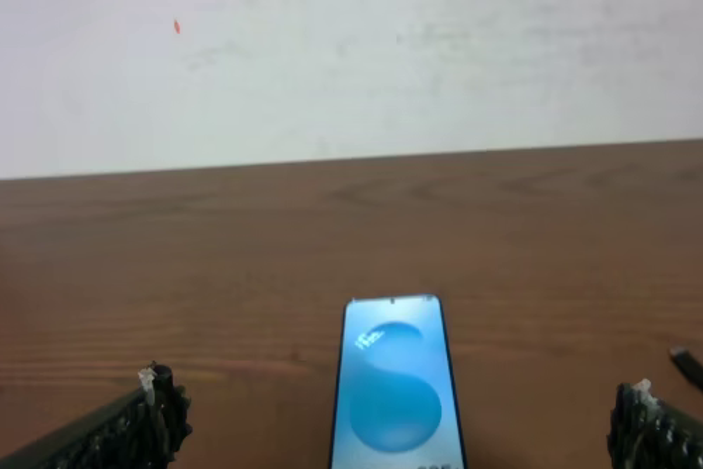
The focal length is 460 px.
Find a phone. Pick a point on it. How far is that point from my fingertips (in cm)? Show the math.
Where the fingertips would meet: pixel (395, 415), depth: about 9.5 cm
Phone: pixel (398, 449), depth: about 25.3 cm
Ahead = object depth - fingertip depth = 25.3 - 9.5 = 15.8 cm
Right of the fingertips: about 0.0 cm
Down from the fingertips: about 7.5 cm
Distance = sqrt(ahead^2 + right^2 + down^2) = sqrt(15.8^2 + 0.0^2 + 7.5^2) = 17.5 cm
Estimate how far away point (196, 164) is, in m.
0.589
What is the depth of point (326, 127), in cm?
57.2
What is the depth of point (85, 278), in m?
0.408
